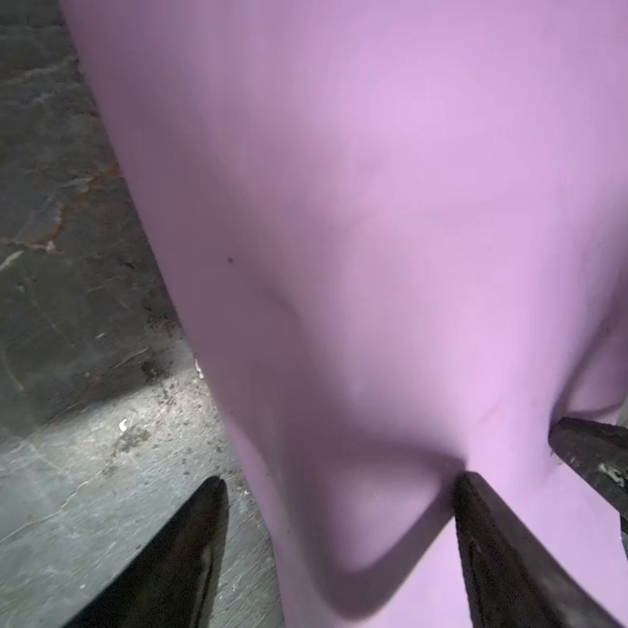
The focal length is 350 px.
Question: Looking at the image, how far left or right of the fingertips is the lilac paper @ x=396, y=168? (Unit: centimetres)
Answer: 0.9 centimetres to the right

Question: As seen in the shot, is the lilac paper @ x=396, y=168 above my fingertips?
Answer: yes

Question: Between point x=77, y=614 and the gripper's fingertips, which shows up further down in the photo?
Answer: point x=77, y=614

